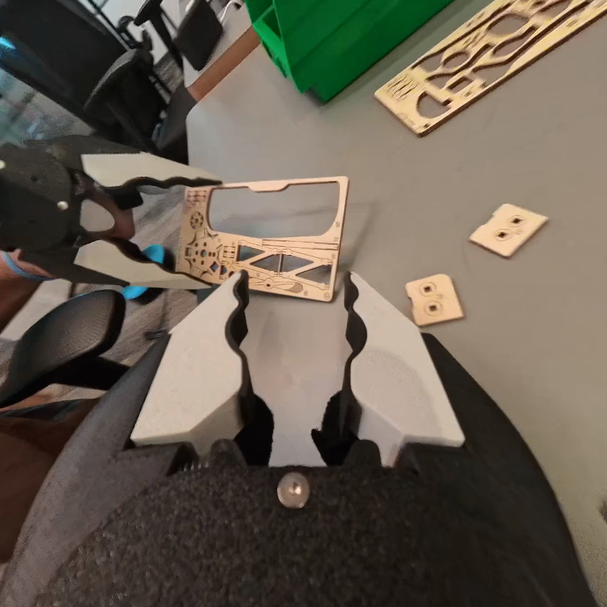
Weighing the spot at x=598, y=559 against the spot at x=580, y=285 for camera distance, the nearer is the spot at x=598, y=559.
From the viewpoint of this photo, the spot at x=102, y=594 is 3.8 cm away.
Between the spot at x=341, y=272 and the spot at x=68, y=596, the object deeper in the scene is the spot at x=341, y=272.
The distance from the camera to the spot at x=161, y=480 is 5.4 cm.
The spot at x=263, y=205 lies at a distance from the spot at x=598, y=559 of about 31.2 cm.
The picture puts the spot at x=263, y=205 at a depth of 28.9 cm.
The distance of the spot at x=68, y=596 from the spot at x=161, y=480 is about 1.8 cm.
